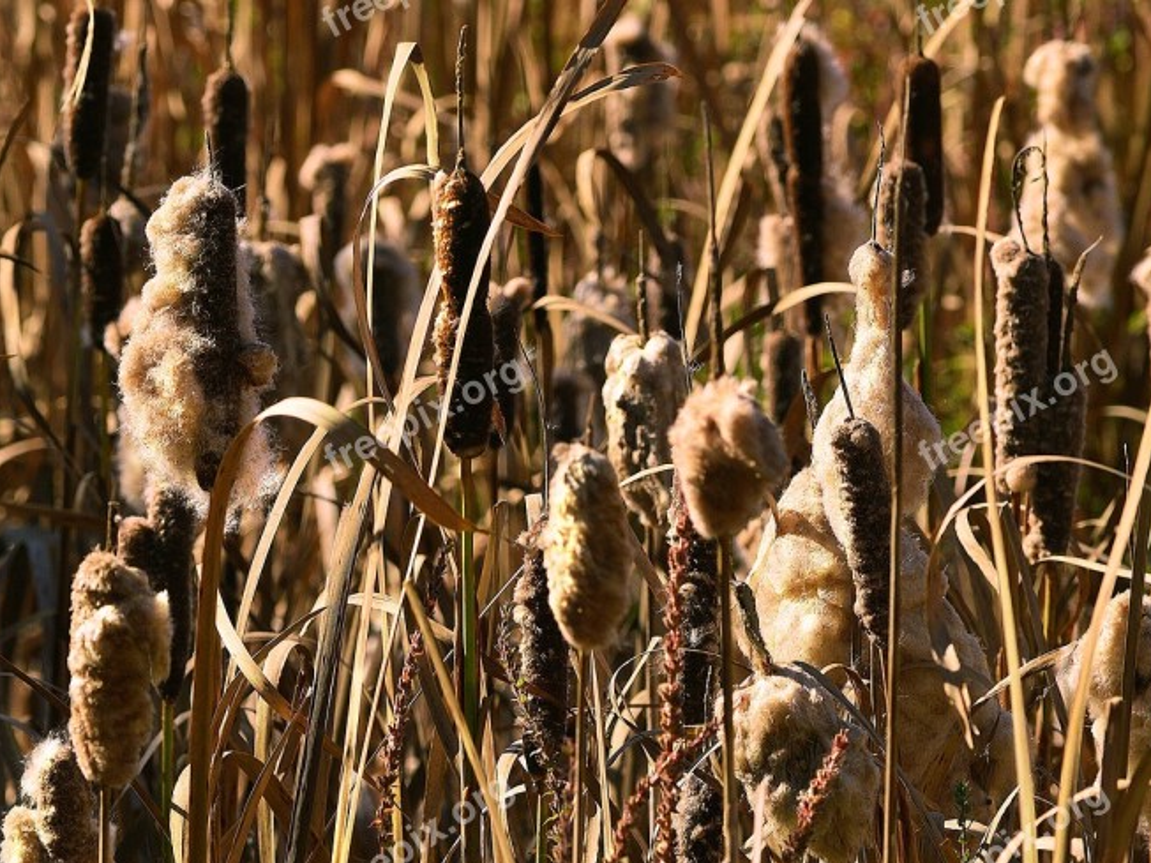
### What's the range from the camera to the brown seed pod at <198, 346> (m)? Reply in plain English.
1.23 m.

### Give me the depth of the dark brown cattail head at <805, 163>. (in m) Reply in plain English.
Somewhere near 1.65 m.

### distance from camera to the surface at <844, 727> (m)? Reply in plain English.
Close to 1.17 m.

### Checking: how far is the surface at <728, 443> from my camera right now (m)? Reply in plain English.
Around 1.01 m.

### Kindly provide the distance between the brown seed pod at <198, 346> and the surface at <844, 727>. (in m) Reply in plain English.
It comes to 0.35 m.

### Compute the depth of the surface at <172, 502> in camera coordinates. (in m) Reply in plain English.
Somewhere near 1.29 m.

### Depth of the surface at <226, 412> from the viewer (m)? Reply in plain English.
The camera is 1.24 m from the surface at <226, 412>.

